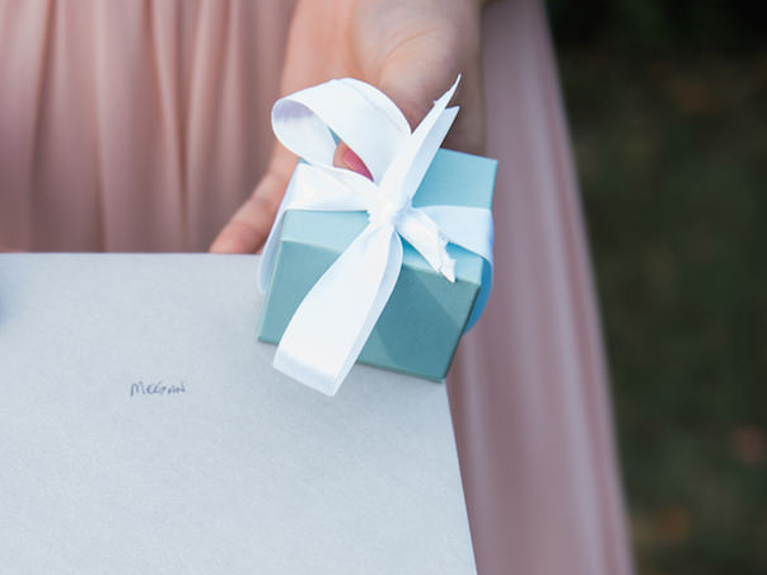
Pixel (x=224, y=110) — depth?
about 64.3 centimeters
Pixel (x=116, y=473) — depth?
about 53.0 centimeters
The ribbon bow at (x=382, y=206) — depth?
about 52.1 centimeters
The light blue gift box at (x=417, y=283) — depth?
about 52.0 centimeters
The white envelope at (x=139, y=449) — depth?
about 53.4 centimeters
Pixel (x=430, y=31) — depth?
about 55.9 centimeters
